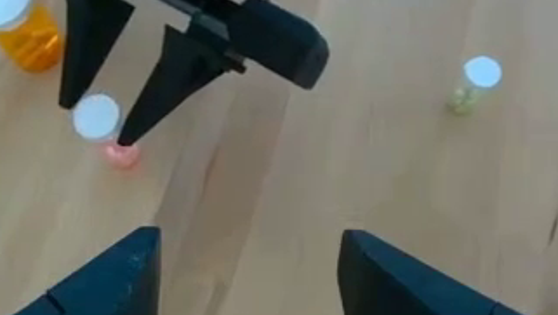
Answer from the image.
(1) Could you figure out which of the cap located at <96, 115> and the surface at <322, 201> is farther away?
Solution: the surface at <322, 201>
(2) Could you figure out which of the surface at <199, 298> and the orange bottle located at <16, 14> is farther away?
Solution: the surface at <199, 298>
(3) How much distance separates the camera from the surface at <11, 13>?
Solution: 31.9 centimeters
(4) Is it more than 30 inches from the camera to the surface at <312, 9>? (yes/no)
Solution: no
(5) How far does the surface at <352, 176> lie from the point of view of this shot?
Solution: 51.3 centimeters
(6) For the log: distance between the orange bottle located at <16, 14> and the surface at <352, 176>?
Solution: 31.0 centimeters
